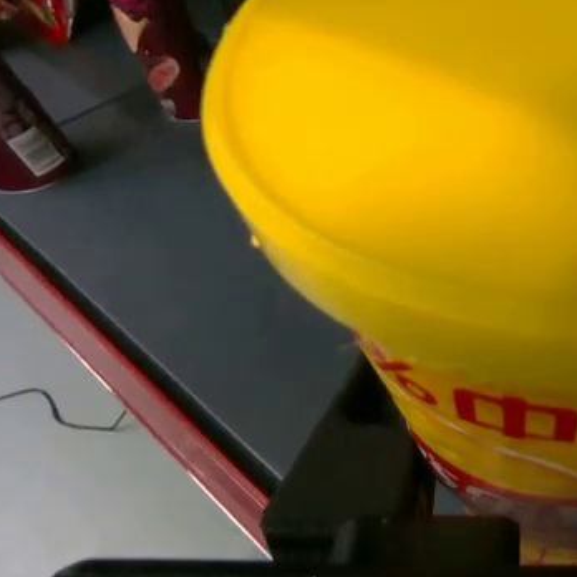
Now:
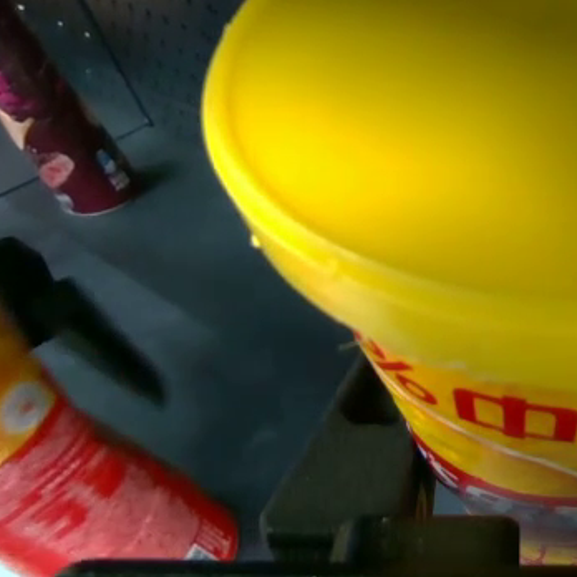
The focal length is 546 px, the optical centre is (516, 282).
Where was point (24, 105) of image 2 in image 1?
[140, 4]
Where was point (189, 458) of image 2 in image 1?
[292, 337]
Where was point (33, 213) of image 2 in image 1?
[140, 118]
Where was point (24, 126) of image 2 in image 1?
[139, 27]
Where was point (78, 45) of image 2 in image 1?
out of view
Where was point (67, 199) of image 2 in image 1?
[171, 105]
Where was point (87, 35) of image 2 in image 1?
out of view
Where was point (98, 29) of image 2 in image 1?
out of view
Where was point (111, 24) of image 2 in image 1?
out of view
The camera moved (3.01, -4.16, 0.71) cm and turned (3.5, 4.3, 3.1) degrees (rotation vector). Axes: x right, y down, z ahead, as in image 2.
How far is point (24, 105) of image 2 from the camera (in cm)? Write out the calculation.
Match in image 1: (140, 4)
Lens distortion: small
With the camera's turn undone = (140, 4) rotated by (-3.5, -4.3, -3.1) degrees = (74, 52)
Disparity in y = 52 - 105 = -53 px
Pixels from centre = 52 - 282 = -230 px
Depth = (focal length · move down - pixels from centre · move ahead) / disparity = (546 · (-4.16) - (-230) · 0.71) / (-53) = (-2271.36 - (-163.3)) / (-53) = -2108.06 / (-53) = 39.8 cm
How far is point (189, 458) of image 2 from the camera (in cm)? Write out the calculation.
Match in image 1: (292, 337)
Lens distortion: small
With the camera's turn undone = (292, 337) rotated by (-3.5, -4.3, -3.1) degrees = (245, 387)
Disparity in y = 387 - 458 = -71 px
Pixels from centre = 387 - 282 = 105 px
Depth = (focal length · move down - pixels from centre · move ahead) / disparity = (546 · (-4.16) - 105 · 0.71) / (-71) = (-2271.36 - 74.55) / (-71) = -2345.91 / (-71) = 33.0 cm
